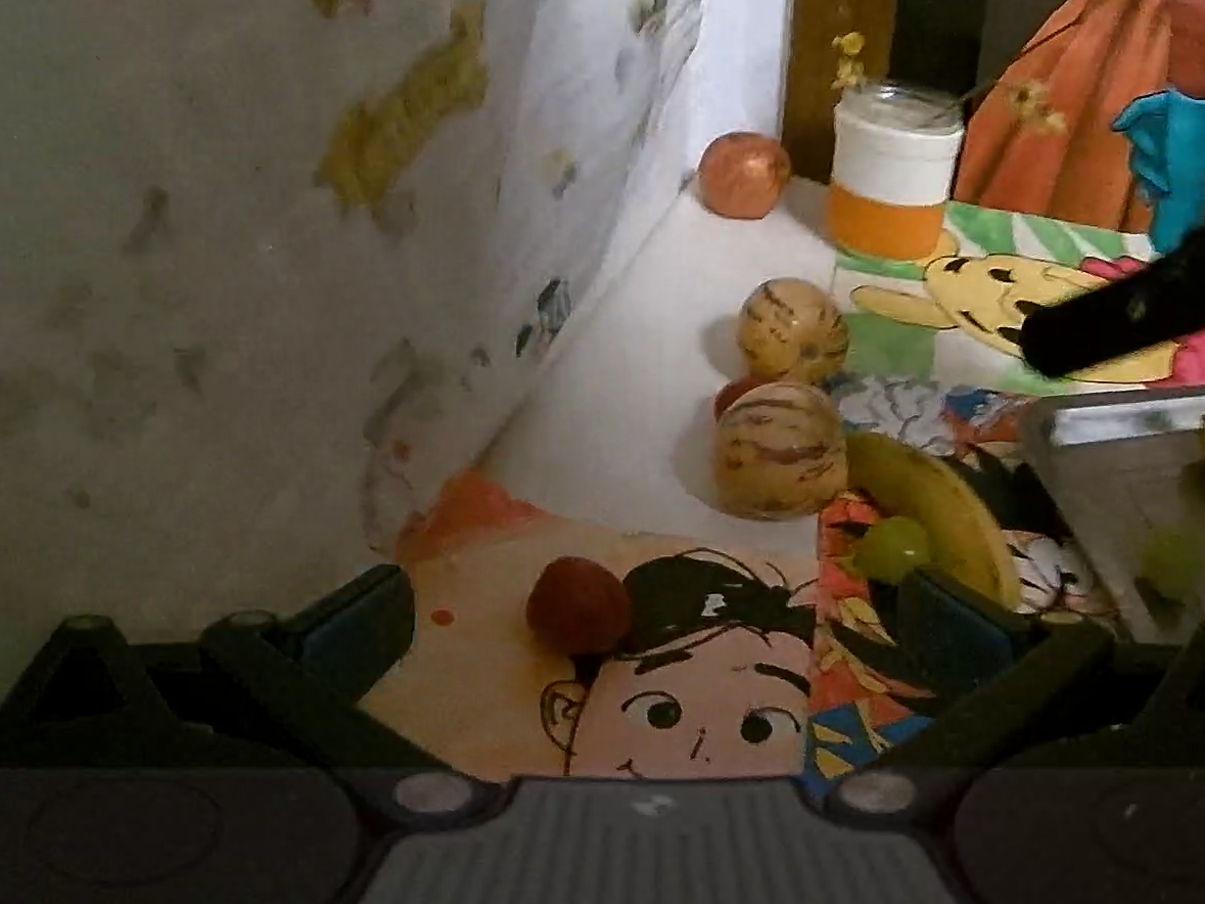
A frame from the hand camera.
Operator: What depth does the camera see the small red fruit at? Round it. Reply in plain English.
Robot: That's 22 cm.
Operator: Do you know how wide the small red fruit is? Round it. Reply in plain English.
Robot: About 3 cm.
